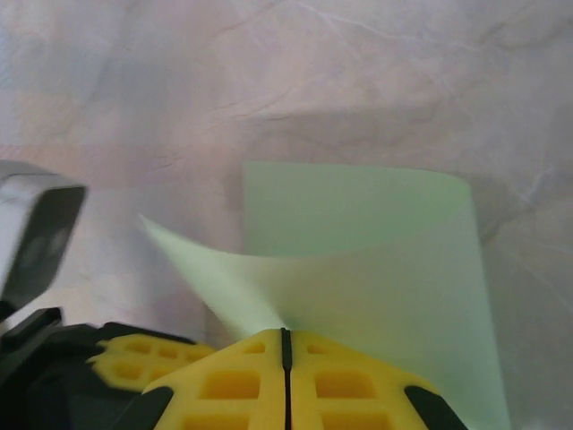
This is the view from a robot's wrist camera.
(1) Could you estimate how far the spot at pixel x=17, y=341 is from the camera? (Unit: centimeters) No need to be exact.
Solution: Around 13 cm.
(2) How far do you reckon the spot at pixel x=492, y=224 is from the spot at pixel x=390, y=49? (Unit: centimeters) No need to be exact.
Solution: Around 5 cm.
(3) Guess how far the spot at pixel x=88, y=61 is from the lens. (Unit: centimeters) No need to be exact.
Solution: Around 21 cm.
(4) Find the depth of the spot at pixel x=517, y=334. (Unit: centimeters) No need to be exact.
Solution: Around 8 cm.
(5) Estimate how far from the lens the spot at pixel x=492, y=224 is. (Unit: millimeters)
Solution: Around 81 mm.
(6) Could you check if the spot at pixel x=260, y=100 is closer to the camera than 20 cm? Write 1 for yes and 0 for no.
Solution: 1
